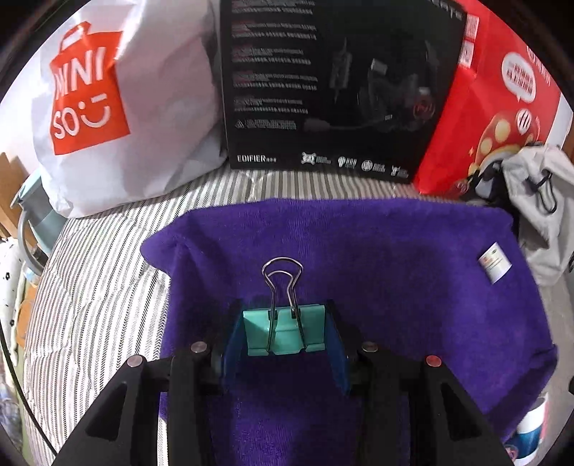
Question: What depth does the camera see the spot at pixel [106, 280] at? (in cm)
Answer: 14.3

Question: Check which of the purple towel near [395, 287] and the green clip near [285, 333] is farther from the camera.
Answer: purple towel

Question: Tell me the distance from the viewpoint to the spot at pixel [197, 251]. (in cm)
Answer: 12.5

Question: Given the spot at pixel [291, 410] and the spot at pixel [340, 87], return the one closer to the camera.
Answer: spot at pixel [291, 410]

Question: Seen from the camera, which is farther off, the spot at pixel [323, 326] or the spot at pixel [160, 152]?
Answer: spot at pixel [160, 152]

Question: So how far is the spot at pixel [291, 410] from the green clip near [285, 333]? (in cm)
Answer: 4.7

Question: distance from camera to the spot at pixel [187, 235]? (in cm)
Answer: 12.5

